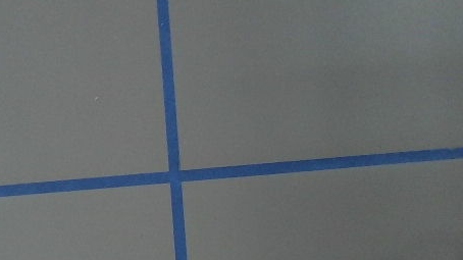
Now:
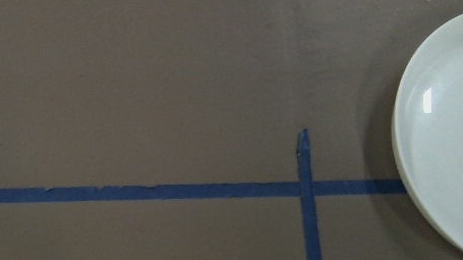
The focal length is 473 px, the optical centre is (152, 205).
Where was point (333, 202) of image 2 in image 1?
out of view
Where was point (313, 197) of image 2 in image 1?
out of view
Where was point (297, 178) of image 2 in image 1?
out of view
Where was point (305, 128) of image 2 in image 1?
out of view
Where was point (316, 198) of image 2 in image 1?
out of view
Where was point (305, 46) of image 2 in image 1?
out of view
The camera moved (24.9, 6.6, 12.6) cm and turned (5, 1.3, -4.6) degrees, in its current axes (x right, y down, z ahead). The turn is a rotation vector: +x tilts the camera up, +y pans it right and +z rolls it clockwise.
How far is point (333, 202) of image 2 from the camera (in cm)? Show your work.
Match in image 1: out of view, so can't triangulate
Depth ~ 29.1 cm
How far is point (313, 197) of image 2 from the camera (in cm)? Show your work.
Match in image 1: out of view, so can't triangulate
Depth ~ 29.2 cm
